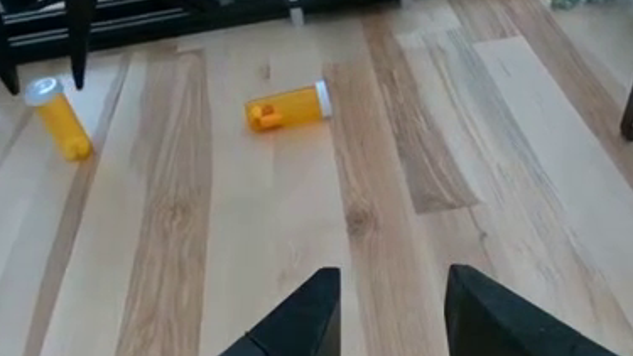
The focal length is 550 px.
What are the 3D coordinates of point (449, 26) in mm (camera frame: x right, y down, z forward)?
(123, -139, 498)

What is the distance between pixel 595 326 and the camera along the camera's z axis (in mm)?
263

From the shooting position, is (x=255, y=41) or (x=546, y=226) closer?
(x=546, y=226)

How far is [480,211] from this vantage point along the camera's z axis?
331 millimetres

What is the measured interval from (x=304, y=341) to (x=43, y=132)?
46.5 centimetres

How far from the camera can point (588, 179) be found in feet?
1.099

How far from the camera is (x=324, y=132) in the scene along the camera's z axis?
1.353ft

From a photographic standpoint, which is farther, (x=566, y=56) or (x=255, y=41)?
(x=255, y=41)

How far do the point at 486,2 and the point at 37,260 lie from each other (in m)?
0.439

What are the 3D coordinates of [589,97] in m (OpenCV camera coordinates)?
(0.202, -0.060, 0.394)

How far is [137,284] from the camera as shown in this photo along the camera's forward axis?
13.06 inches

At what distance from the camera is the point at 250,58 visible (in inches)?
20.05

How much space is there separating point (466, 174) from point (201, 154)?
195mm

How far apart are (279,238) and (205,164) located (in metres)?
0.100

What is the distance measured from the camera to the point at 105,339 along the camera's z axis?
30.6 centimetres

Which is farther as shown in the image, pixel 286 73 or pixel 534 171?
pixel 286 73

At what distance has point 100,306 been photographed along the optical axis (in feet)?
1.065

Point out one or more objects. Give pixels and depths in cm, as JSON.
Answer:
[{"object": "table", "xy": [277, 262], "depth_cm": 32.7}]
